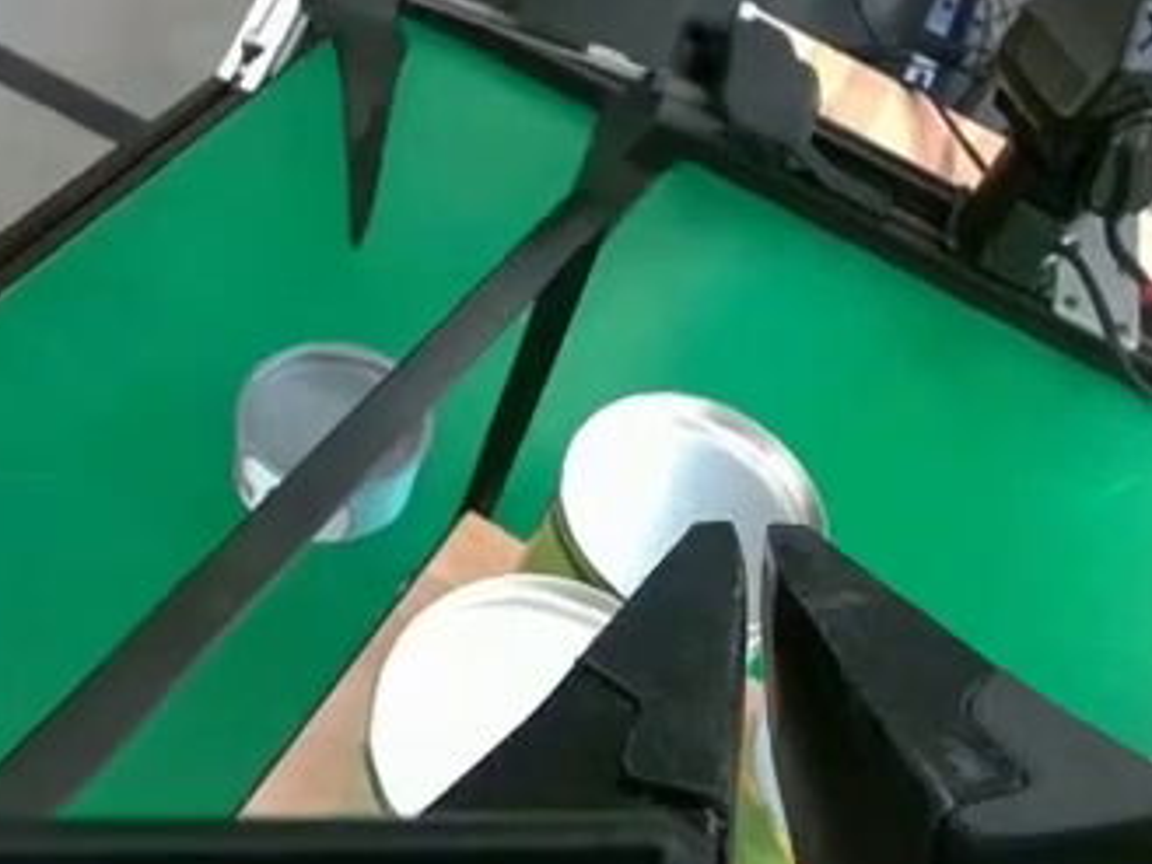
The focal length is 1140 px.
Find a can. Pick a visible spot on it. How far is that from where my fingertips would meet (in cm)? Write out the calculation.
Where the fingertips would meet: at (775, 584), depth ≈ 10.9 cm
Can: at (498, 638), depth ≈ 23.3 cm
Ahead = object depth - fingertip depth = 23.3 - 10.9 = 12.4 cm
Right of the fingertips ≈ -4.4 cm
Down from the fingertips ≈ 3.2 cm
Straight-line distance = √(ahead² + right² + down²) = √(12.4² + (-4.4)² + 3.2²) = 13.5 cm
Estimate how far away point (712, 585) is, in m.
0.09
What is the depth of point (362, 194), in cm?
35.4
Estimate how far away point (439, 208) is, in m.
0.52
